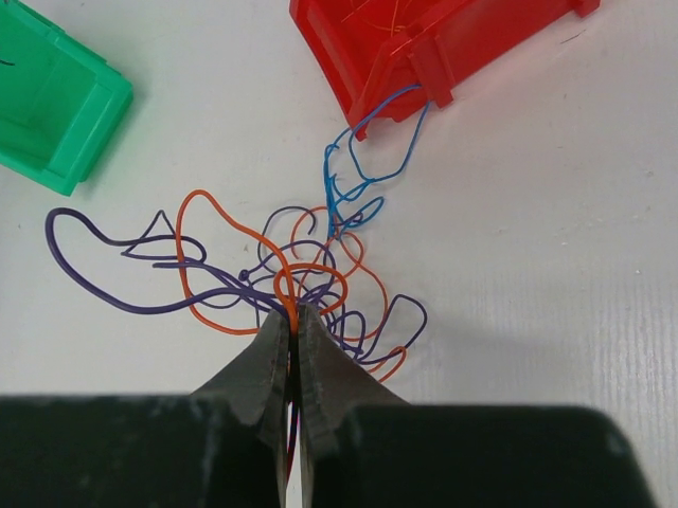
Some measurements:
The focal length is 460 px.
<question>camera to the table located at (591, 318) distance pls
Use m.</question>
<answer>0.25m</answer>
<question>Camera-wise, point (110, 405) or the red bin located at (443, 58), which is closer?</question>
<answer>point (110, 405)</answer>
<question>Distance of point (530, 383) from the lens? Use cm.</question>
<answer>26cm</answer>
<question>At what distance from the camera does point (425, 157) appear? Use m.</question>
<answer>0.30m</answer>
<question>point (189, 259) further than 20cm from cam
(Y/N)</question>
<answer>Y</answer>
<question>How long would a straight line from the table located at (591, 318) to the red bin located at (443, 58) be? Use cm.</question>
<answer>16cm</answer>
